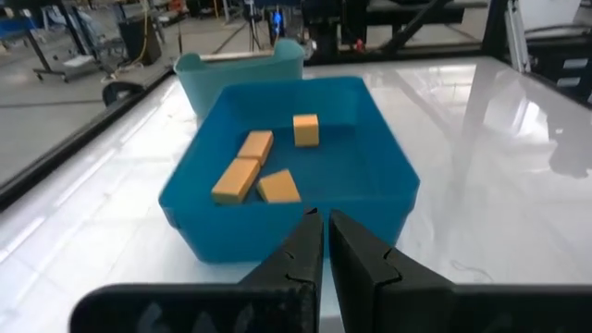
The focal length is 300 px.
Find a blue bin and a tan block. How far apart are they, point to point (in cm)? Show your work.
Blue bin: pixel (354, 176), depth: about 34.8 cm
Tan block: pixel (235, 181), depth: about 32.2 cm
Difference across the image: about 13.3 cm
Depth difference = 34.8 - 32.2 = 2.6 cm
Distance = sqrt(difference across the image^2 + depth difference^2) = sqrt(13.3^2 + 2.6^2) = 13.6 cm
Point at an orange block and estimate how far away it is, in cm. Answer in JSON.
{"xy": [255, 148], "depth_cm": 38.2}
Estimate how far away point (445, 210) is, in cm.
29.4
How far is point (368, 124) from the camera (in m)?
0.363
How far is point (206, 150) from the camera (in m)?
0.318
